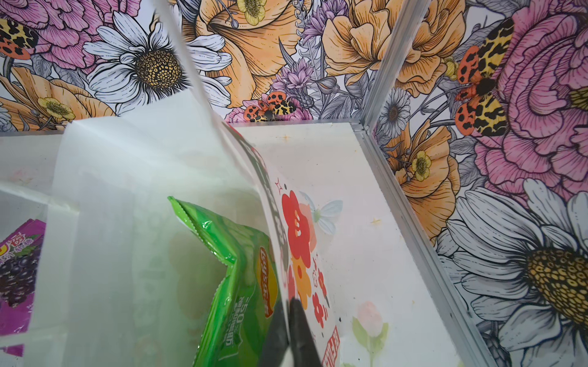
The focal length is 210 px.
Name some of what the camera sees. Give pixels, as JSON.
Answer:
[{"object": "chip bag", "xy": [235, 285]}]

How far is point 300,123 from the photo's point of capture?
64.4cm

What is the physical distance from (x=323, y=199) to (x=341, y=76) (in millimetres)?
331

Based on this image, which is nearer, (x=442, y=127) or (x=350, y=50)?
(x=442, y=127)

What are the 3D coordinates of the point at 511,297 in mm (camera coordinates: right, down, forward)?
(351, 154, 322)

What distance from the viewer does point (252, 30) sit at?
0.456 m

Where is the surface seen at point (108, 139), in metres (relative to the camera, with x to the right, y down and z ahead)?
(-0.122, -0.033, 0.139)

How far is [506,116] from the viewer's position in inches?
12.19

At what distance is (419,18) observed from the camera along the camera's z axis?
17.28 inches

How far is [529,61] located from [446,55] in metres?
0.148

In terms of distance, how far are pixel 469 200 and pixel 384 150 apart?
0.279 m

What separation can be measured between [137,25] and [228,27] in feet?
0.596

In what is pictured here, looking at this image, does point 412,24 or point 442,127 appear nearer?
point 442,127

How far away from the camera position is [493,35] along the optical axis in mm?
317

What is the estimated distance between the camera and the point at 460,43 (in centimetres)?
36.8

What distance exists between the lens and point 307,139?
592 millimetres

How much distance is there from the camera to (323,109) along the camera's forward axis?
2.088ft

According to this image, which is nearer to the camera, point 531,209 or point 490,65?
point 531,209
